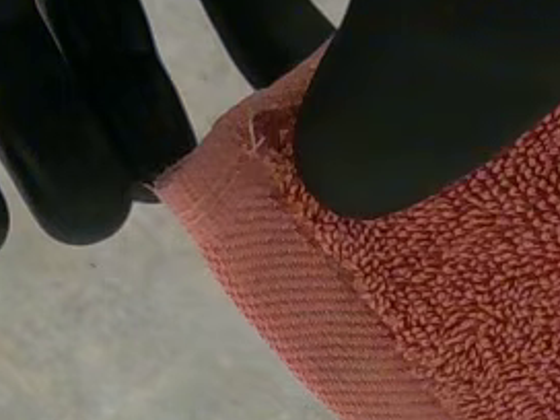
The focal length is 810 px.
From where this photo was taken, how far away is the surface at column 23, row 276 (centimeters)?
58.9cm
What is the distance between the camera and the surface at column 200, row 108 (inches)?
23.7in
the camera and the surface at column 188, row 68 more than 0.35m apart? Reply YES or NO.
YES
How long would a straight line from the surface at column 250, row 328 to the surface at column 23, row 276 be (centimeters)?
17.5cm
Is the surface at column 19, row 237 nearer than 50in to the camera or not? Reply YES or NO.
YES
